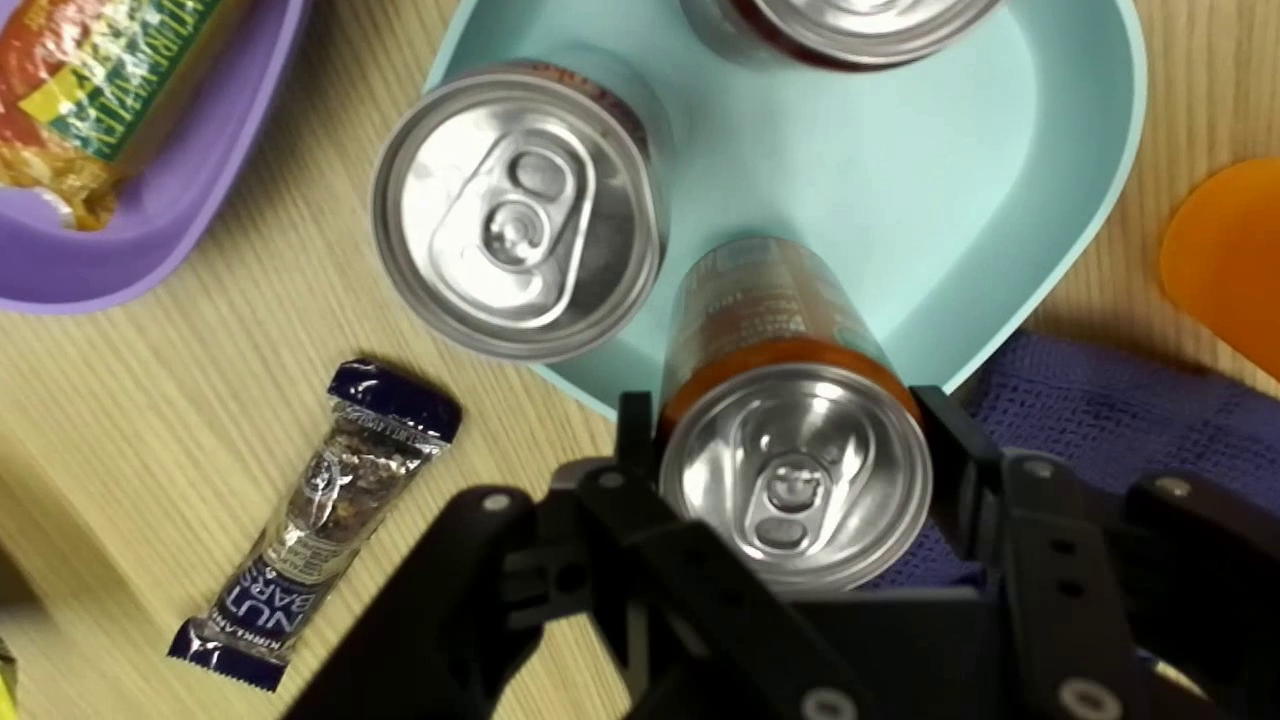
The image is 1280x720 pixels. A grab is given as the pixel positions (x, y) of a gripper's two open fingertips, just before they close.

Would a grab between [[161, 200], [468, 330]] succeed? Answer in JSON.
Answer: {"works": false, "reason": "finger_hits_object"}

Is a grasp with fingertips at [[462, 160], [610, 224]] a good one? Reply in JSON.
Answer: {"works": false, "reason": "too_narrow"}

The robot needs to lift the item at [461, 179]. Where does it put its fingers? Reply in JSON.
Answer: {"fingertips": [[377, 86], [679, 290]]}

